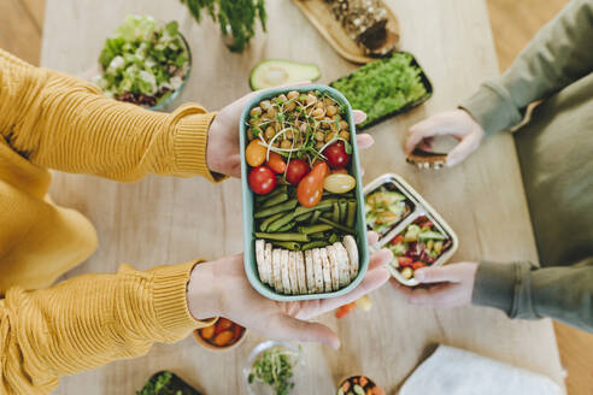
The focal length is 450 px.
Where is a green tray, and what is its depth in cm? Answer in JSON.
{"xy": [248, 200], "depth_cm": 46.7}
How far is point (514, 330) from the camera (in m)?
0.618
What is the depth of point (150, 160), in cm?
52.8
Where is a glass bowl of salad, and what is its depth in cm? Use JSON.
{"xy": [145, 63], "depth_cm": 61.8}
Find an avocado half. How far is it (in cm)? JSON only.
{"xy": [281, 74], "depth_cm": 65.6}
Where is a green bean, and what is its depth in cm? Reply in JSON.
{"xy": [282, 236], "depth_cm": 46.7}
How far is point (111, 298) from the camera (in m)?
0.479
